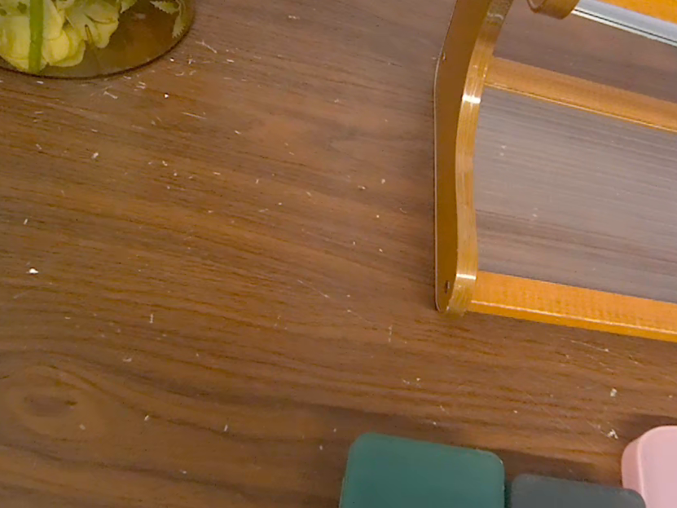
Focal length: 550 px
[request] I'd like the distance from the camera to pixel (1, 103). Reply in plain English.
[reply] From where the picture was taken, pixel (1, 103) is about 13.3 in away.
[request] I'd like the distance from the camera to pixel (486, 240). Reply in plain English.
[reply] From where the picture was taken, pixel (486, 240) is about 12.2 in away.
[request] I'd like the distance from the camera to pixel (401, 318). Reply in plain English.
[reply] From where the picture was taken, pixel (401, 318) is about 11.6 in away.
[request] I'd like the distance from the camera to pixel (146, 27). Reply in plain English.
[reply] From where the picture was taken, pixel (146, 27) is about 13.8 in away.
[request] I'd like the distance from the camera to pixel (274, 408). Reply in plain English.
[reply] From where the picture was taken, pixel (274, 408) is about 10.3 in away.
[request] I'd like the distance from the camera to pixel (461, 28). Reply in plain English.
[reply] From where the picture was taken, pixel (461, 28) is about 12.9 in away.
